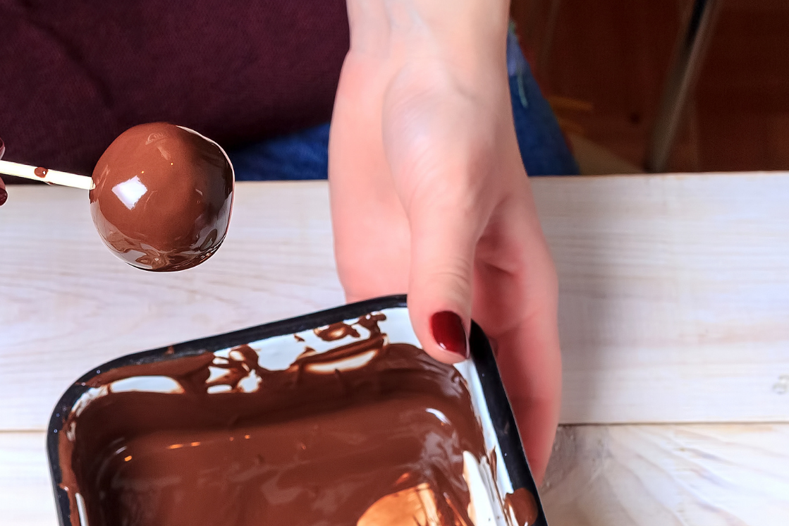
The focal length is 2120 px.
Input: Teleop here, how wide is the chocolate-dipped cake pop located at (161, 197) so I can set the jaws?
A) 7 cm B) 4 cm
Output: B
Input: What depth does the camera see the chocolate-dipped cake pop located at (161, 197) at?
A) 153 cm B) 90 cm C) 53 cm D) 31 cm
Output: C
